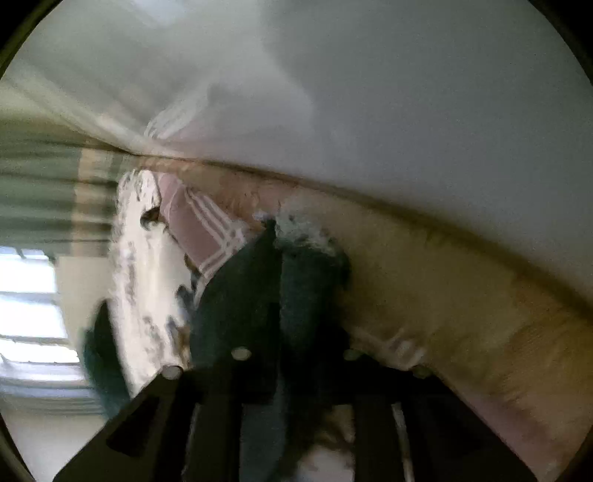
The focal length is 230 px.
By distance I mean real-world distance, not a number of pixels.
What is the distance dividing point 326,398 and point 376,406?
0.017 metres

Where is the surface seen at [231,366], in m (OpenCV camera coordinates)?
(-0.024, 0.042, 0.073)

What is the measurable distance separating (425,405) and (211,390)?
0.221 feet

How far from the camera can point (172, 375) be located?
0.210 feet

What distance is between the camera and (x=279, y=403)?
0.089m

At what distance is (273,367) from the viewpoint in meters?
0.078

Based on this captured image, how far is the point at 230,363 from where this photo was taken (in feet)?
0.246

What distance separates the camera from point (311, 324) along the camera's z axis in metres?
0.106

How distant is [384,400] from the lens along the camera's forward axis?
0.181 feet

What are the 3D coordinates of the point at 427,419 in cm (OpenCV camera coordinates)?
(3.7, 4.8, 4.4)

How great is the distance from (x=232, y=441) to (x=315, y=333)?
0.218 ft

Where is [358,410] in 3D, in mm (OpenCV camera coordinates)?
(18, 46, 52)

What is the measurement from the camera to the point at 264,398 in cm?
6.6

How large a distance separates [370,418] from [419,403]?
17 mm

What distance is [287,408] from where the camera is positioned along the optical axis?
0.090 m

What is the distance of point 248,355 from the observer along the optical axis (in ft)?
0.269
